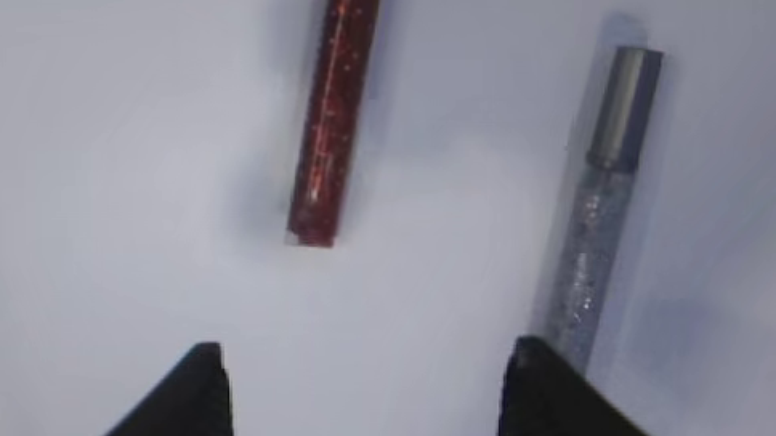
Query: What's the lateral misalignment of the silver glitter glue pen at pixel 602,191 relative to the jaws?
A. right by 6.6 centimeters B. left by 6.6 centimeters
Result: A.
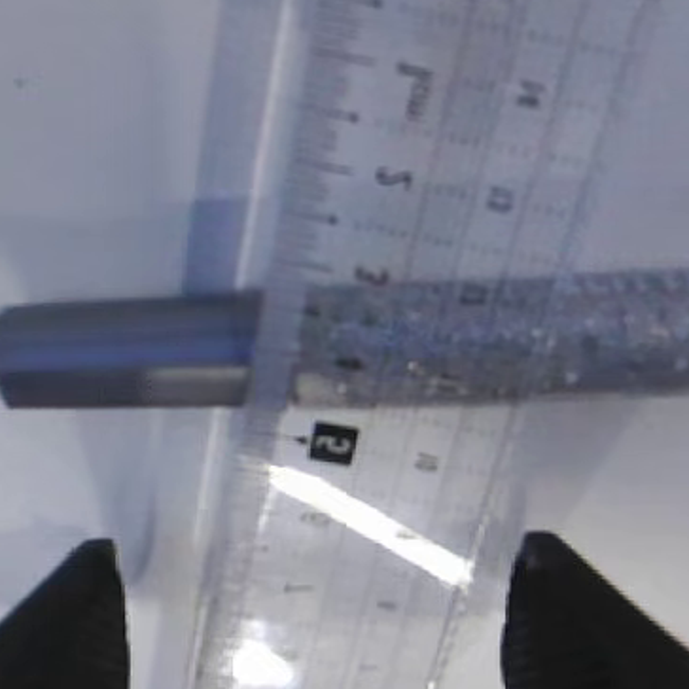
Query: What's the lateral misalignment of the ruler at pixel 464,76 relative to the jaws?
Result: Right by 1.4 centimeters.
